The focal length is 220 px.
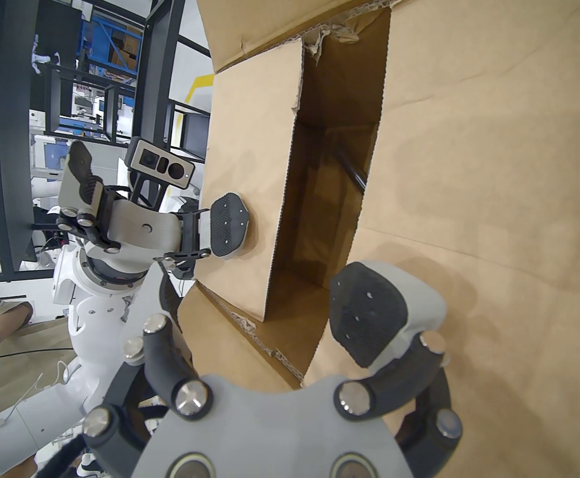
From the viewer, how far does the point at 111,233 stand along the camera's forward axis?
0.17 meters

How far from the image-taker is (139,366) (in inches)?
2.88

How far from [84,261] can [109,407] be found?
0.22m

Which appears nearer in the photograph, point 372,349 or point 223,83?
point 372,349

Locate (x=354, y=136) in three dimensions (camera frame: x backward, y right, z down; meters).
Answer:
(-0.272, 0.092, -0.132)

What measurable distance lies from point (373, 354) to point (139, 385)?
80 millimetres

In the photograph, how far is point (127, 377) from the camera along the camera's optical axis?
0.07 metres

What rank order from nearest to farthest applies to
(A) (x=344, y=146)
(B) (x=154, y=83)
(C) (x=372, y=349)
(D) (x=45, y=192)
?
(C) (x=372, y=349), (A) (x=344, y=146), (B) (x=154, y=83), (D) (x=45, y=192)

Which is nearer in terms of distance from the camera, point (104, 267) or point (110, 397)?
point (110, 397)

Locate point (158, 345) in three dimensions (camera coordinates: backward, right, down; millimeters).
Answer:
(-71, -40, 34)

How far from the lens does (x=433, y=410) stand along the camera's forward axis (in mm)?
65

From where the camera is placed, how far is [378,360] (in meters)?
0.07

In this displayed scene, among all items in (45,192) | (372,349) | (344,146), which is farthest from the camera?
(45,192)

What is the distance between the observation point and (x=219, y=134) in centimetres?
21.5

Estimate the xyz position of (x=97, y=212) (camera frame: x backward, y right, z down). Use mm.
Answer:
(-154, -134, -20)

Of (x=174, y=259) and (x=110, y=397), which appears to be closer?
(x=110, y=397)

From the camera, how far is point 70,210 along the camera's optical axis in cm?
13.7

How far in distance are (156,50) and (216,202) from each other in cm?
70.7

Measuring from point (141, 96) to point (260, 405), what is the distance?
37.70 inches

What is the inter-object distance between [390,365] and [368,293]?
0.03 metres

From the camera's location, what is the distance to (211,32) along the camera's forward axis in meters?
0.19

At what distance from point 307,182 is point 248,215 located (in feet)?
0.53

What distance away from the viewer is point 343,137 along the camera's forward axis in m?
0.28
